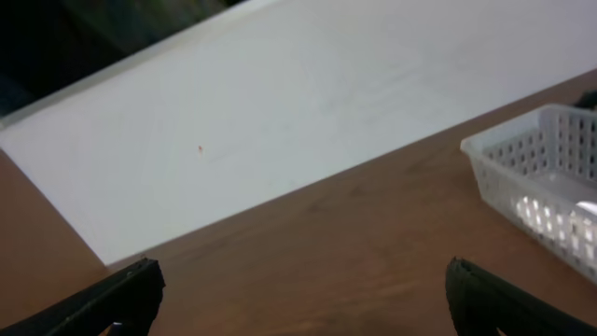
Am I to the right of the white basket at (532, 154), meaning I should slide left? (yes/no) no
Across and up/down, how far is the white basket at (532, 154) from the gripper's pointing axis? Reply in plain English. It's 12 inches to the right and 3 inches down.
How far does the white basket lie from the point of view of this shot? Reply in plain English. The depth is 15 inches.
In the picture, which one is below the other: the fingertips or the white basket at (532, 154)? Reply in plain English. The fingertips appear below the white basket at (532, 154) in the picture.
